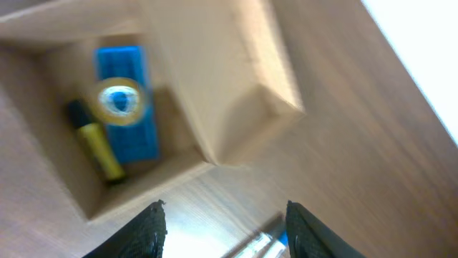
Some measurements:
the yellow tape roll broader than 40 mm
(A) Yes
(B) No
(A)

